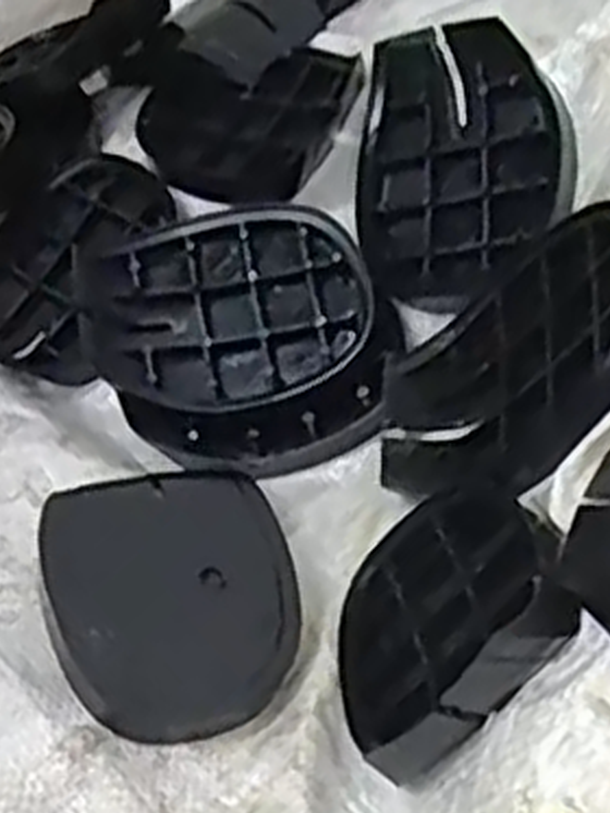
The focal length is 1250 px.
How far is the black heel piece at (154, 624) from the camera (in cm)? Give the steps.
Edges: (169, 473), (169, 744)
Physical size ≈ 9.4 cm
Size in the image = 744 - 473 = 271 px
Depth = focal length · physical size / size in the image = 1250 · 9.4 / 271 = 43.4 cm
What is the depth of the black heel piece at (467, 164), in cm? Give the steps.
Edges: (459, 20), (457, 312)
Physical size ≈ 11.9 cm
Size in the image = √((459 - 457)² + (312 - 20)²) = 292 px
Depth = focal length · physical size / size in the image = 1250 · 11.9 / 292 = 50.9 cm
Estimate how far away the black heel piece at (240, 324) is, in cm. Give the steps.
Edges: (79, 332), (402, 332)
Physical size ≈ 13.2 cm
Size in the image = 402 - 79 = 323 px
Depth = focal length · physical size / size in the image = 1250 · 13.2 / 323 = 51.1 cm
